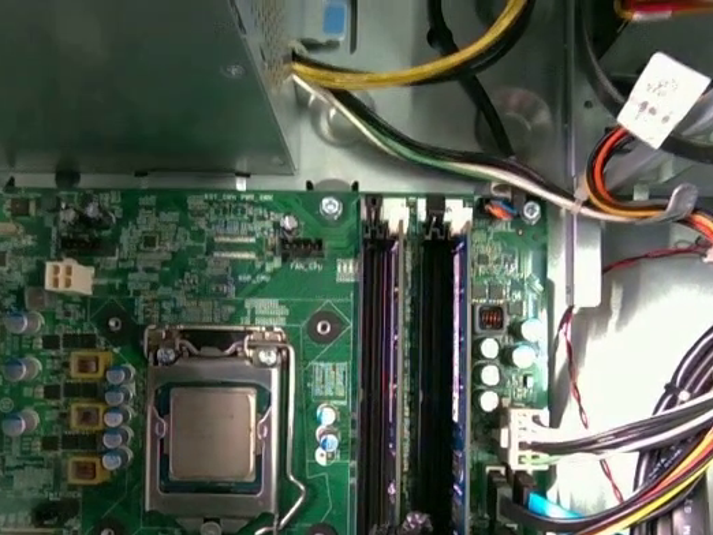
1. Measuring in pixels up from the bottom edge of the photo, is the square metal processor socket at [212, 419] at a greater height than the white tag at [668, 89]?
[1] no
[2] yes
1
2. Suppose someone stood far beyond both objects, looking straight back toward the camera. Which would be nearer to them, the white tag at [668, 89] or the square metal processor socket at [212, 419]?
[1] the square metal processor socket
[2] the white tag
1
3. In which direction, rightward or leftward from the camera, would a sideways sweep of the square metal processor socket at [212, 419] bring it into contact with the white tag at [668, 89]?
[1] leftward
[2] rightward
2
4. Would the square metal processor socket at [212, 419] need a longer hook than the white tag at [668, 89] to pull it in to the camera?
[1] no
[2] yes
2
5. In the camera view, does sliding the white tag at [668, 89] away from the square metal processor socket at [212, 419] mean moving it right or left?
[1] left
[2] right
2
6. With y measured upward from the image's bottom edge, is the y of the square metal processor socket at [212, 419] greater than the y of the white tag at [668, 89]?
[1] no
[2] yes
1
